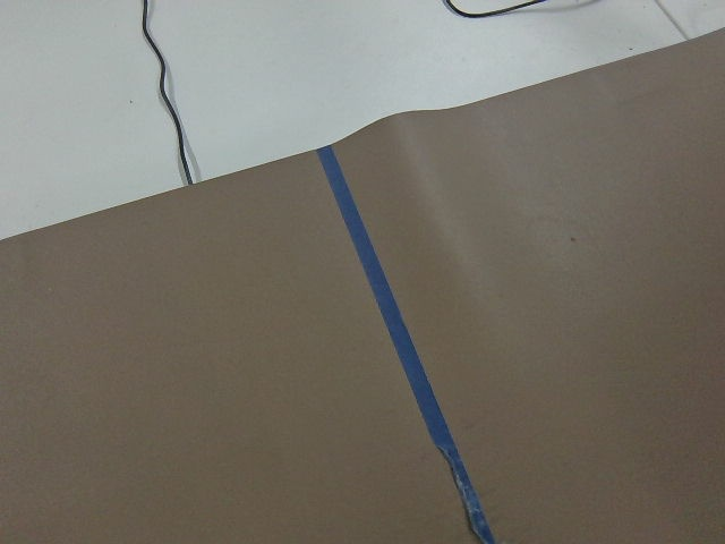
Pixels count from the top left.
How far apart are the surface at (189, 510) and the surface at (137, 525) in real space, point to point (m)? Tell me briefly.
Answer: Best guess: 0.026 m.
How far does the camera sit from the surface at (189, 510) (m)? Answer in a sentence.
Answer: That's 0.261 m.
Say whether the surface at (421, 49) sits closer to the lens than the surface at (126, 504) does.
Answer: nope
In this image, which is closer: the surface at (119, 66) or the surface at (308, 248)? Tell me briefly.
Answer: Should be the surface at (308, 248).
